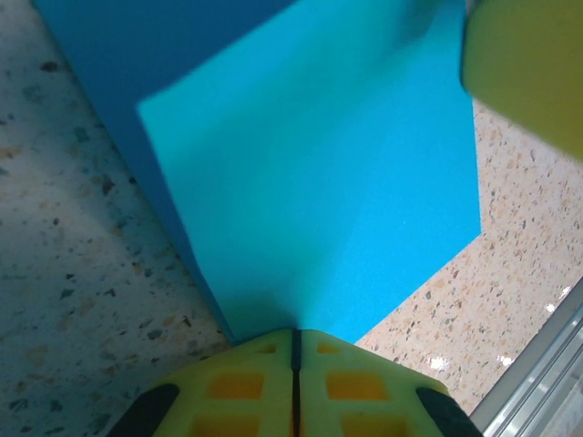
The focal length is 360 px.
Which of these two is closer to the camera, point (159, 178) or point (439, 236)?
point (159, 178)

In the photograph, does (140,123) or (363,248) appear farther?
(363,248)

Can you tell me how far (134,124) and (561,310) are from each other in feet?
0.814

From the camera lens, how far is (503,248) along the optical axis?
0.146 metres

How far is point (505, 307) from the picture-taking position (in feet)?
0.530

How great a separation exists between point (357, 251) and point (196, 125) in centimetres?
5.5

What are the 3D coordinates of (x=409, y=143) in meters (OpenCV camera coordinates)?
(0.033, -0.021, 0.098)

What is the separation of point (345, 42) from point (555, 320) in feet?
0.707

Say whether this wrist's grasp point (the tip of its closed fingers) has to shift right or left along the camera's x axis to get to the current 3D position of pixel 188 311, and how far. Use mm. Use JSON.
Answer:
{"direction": "left", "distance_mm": 23}

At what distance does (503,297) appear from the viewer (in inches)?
6.21

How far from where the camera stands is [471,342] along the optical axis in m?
0.152

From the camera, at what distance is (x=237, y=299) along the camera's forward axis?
0.080m

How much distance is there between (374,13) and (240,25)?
3.3 cm

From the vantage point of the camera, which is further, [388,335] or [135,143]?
[388,335]

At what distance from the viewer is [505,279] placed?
0.504ft

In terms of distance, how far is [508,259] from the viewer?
0.497ft

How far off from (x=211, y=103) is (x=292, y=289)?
0.048 metres

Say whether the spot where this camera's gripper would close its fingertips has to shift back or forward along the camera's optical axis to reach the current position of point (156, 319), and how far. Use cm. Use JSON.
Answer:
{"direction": "back", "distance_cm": 2.1}

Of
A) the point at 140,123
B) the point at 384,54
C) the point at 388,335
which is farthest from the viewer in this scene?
the point at 388,335

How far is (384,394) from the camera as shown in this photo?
63mm

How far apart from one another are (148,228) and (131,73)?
0.089 feet

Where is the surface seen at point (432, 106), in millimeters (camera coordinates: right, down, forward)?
(40, -31, 99)

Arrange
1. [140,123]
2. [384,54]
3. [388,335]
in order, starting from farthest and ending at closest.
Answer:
[388,335] > [384,54] > [140,123]

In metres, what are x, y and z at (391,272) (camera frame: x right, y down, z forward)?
(0.030, 0.017, 0.108)

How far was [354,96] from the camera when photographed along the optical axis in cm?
8.4

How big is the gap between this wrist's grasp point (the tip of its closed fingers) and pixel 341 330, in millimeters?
16

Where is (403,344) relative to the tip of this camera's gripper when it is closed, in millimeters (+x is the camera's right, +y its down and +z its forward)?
(38, 10, 30)
